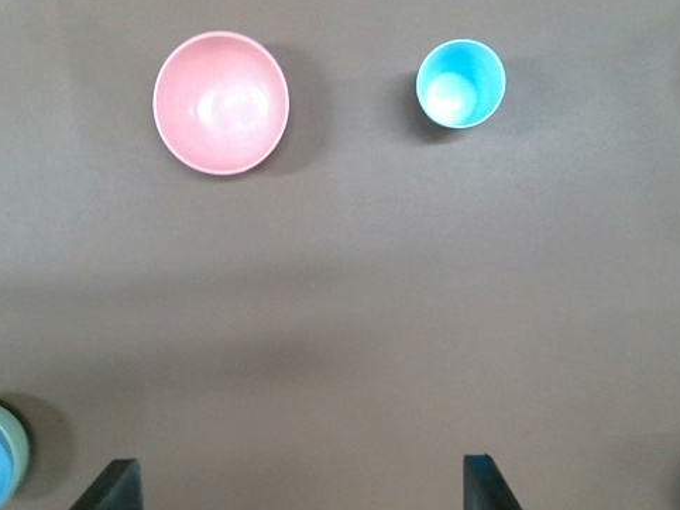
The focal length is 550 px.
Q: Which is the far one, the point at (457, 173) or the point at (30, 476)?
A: the point at (30, 476)
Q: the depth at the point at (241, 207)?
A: 59.6 centimetres
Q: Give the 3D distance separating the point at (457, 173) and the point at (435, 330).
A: 17.0 centimetres
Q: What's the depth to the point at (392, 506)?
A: 62.1 centimetres
